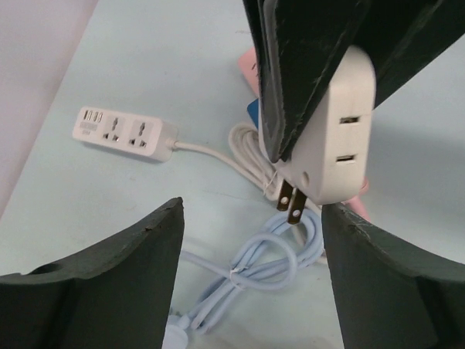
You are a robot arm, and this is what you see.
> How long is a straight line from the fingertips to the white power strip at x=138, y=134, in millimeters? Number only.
309
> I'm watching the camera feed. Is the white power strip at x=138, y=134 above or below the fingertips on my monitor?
above
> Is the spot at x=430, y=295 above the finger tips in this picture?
no
